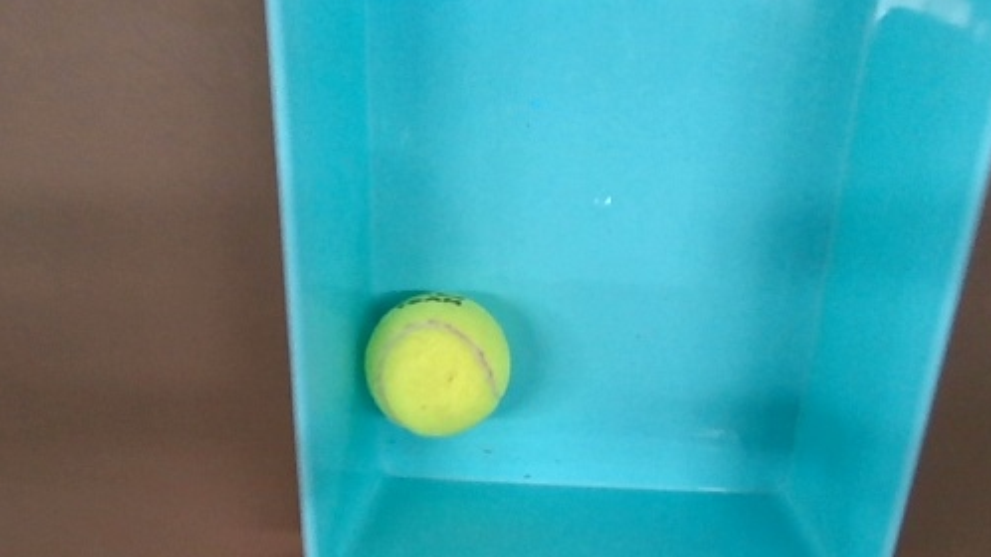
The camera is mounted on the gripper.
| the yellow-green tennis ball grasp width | 0.06 meters |
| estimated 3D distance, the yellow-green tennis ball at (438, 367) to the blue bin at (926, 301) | 0.19 meters |
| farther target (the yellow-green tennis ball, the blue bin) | the yellow-green tennis ball |
